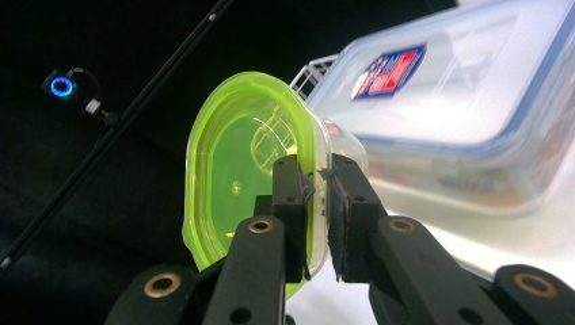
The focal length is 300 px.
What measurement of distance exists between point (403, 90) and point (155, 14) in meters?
1.12

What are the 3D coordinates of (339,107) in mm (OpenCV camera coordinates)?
(43, -44, 240)

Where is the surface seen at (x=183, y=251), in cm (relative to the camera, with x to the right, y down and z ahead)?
(-44.7, 38.6, 127.3)

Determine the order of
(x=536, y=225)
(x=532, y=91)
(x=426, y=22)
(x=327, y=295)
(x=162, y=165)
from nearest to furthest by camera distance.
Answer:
(x=532, y=91)
(x=426, y=22)
(x=536, y=225)
(x=327, y=295)
(x=162, y=165)

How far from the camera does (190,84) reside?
117.1cm

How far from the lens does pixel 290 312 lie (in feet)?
1.64

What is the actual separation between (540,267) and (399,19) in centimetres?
119.8

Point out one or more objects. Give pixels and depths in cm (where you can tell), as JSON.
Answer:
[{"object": "container", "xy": [250, 163]}, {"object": "box", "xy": [467, 102], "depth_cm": 15.5}]

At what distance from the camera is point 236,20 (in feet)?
3.90

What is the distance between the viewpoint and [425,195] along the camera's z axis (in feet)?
0.70

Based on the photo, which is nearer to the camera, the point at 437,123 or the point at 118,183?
the point at 437,123

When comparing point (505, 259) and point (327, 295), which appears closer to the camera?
point (505, 259)

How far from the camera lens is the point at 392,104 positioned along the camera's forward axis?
19.5 cm

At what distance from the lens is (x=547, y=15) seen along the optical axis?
15.3cm

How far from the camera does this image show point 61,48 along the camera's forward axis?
94.0 cm

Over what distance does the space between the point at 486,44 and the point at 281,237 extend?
0.579 ft

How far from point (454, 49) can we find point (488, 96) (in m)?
0.05

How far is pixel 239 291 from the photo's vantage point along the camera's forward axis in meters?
0.06
